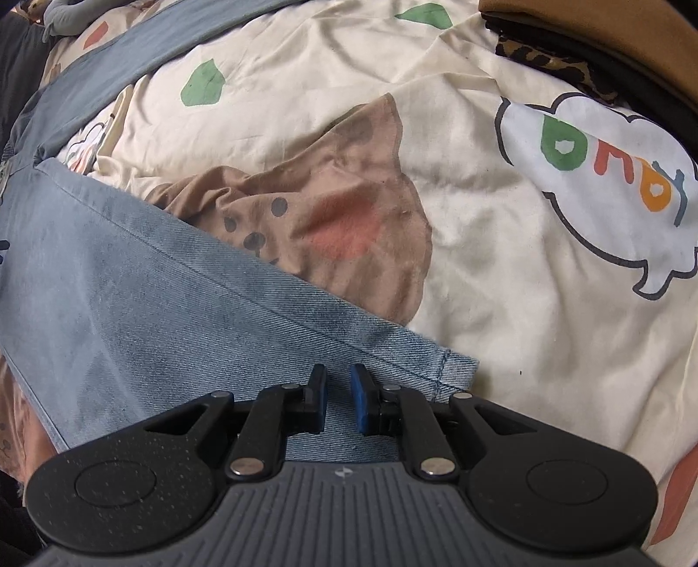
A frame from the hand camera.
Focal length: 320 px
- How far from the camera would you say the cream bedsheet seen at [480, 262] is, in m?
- Around 0.149 meters.
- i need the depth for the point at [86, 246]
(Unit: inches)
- Around 8.1 inches.
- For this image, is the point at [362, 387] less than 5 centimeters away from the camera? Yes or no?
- No.
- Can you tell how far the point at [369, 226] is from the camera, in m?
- Around 0.164 meters.
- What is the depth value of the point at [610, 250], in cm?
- Around 12.7 centimeters.
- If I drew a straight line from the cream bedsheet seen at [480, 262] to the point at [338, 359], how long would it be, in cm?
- Around 8.3 centimeters.
